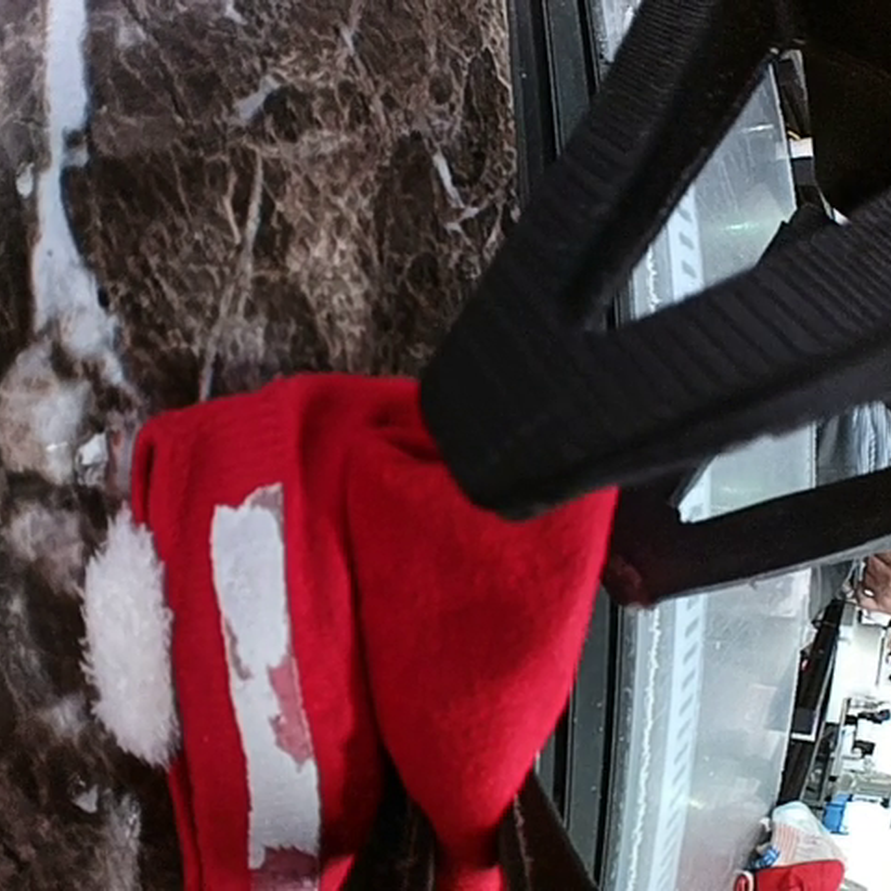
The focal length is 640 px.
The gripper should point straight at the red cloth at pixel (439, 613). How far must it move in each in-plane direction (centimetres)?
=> left by 0.3; up by 3.8
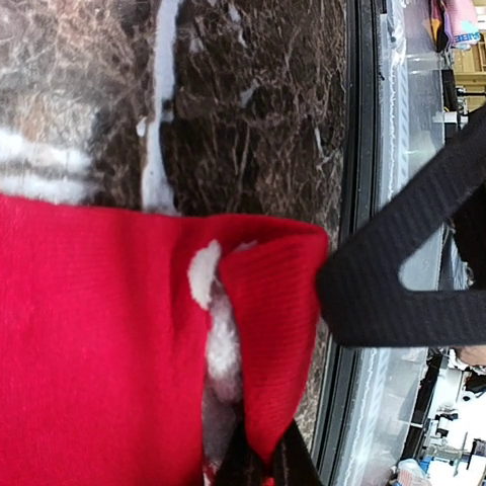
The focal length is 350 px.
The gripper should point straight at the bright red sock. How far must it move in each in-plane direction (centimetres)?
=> left by 3.0; up by 5.3
